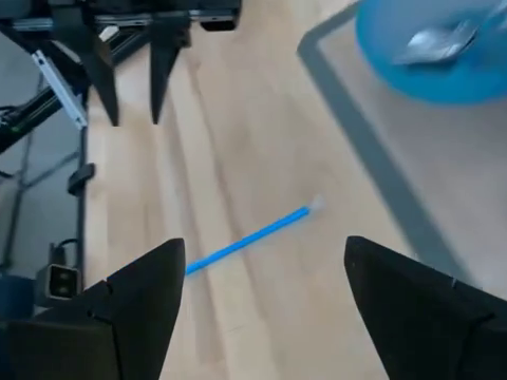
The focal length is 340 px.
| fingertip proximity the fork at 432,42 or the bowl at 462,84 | bowl |
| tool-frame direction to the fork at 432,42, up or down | up |
